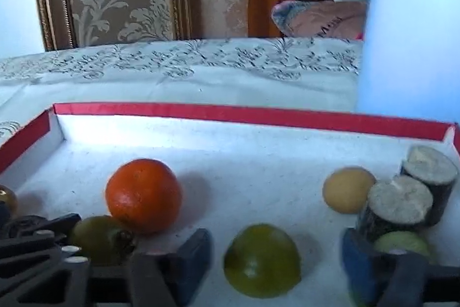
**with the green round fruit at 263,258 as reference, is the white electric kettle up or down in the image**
up

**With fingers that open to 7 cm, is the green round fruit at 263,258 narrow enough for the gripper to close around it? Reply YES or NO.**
YES

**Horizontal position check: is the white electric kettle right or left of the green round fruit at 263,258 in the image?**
right

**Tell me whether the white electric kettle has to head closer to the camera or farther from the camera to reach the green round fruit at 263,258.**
closer

